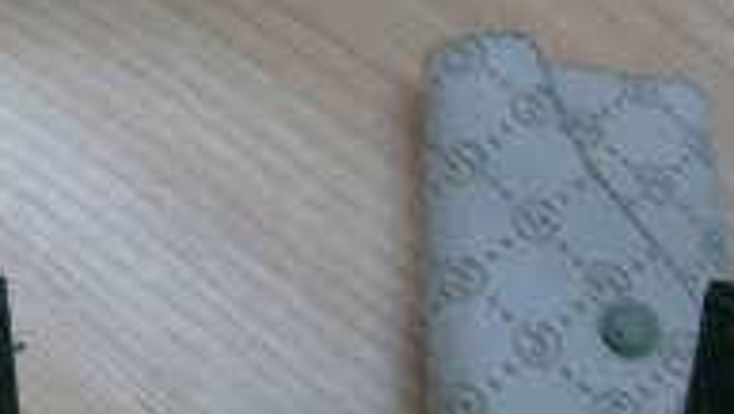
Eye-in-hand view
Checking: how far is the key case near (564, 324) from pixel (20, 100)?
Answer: About 12.1 centimetres apart.
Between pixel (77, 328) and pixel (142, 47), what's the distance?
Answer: Somewhere around 6.6 centimetres.
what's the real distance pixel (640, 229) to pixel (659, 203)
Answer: That's roughly 1.4 centimetres.
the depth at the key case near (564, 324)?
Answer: Estimated at 15.5 centimetres.
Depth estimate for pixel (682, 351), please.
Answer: About 15.6 centimetres from the camera.
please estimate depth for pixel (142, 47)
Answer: 18.5 centimetres, roughly.
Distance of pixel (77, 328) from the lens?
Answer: Roughly 15.8 centimetres.
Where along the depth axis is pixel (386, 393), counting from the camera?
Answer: Somewhere near 16.7 centimetres.
